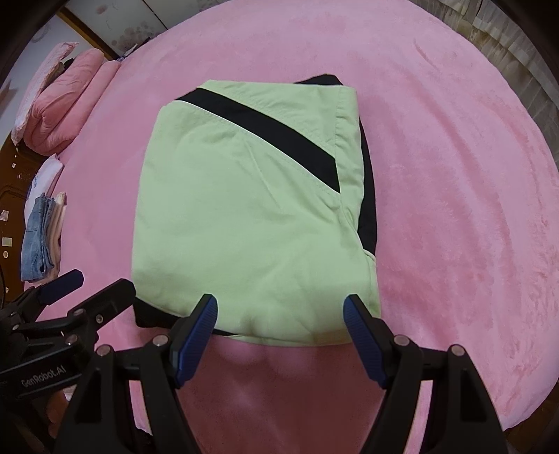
- Which one is more in the foreground, point column 229, row 355 or point column 232, row 144? Return JSON.
- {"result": "point column 229, row 355"}
- quick check: point column 384, row 147 or point column 291, row 405 closer to cam? Return JSON.
- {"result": "point column 291, row 405"}
- Where along the depth axis is point column 277, row 246, counting from the camera? Give it in centimetres. Return JSON.
- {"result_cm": 17.0}
- Point column 277, row 246 and point column 384, row 147: distance? Give it in centimetres. Return JSON.
- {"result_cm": 14.6}
- depth of point column 148, row 255
Give it in centimetres. Return JSON.
- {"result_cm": 18.9}
- Could you estimate how far point column 338, row 220 is from the camera? Give it in centimetres. Return JSON.
- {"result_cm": 16.0}
- Determine the distance from point column 338, row 220 to point column 148, row 255. Give it in centimetres. Return JSON.
- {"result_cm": 18.1}
- What's the distance between point column 232, row 144 and point column 229, row 355? Give it in centimetres. Return JSON.
- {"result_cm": 20.6}
